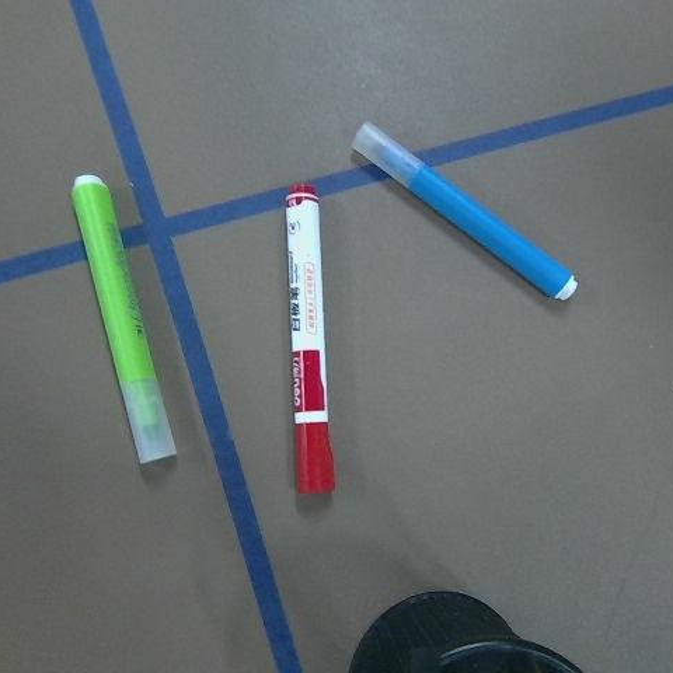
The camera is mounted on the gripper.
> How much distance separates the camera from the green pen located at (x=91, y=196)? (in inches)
11.7 inches.
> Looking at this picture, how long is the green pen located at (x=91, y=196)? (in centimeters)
13.3 centimeters.
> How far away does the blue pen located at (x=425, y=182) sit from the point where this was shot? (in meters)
0.324 meters.
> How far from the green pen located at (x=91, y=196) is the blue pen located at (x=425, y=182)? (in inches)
6.1 inches.
